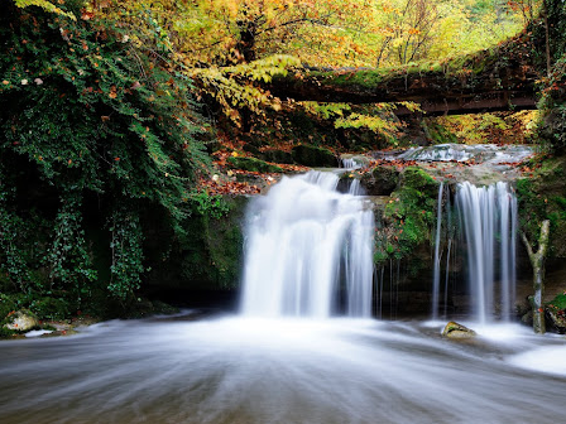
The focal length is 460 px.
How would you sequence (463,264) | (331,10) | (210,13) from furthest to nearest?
(331,10), (210,13), (463,264)

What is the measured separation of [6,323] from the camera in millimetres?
6123

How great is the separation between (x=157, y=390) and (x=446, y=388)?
8.28 ft

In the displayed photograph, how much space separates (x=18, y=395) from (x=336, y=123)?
1090cm

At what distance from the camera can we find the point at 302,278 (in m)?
7.78

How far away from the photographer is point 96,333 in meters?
6.54

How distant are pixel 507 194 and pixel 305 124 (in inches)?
320

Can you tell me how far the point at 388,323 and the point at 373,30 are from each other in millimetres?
8109

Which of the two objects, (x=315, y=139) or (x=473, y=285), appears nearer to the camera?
(x=473, y=285)

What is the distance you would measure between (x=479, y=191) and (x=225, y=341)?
473 cm

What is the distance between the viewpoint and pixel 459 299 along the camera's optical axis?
7515mm

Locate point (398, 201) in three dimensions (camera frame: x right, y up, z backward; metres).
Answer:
(1.92, 0.18, -7.50)

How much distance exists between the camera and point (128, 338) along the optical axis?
6.25 m

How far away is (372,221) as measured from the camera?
299 inches

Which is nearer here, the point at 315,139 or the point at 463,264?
the point at 463,264

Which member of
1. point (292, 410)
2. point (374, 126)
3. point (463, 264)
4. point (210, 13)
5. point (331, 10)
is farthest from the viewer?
point (374, 126)

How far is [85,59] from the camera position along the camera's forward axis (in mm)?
6108

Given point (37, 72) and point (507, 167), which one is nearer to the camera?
point (37, 72)

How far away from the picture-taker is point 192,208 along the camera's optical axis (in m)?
7.53

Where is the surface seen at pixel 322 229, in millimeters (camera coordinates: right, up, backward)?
(692, -289, -7893)

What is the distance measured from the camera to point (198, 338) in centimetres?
625

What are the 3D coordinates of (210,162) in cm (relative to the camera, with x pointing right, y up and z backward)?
(-122, 85, -783)

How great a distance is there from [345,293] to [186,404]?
454cm
